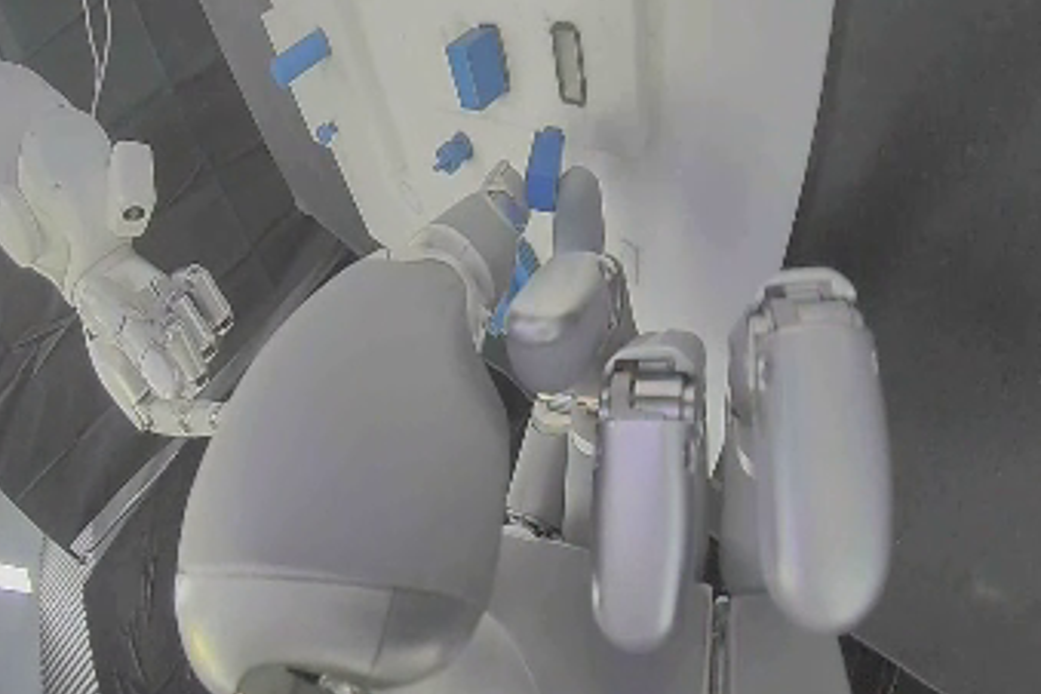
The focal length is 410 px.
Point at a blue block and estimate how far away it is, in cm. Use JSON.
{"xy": [477, 59], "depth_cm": 13.9}
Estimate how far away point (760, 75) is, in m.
0.091
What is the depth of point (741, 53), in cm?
9.2
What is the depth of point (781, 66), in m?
0.085
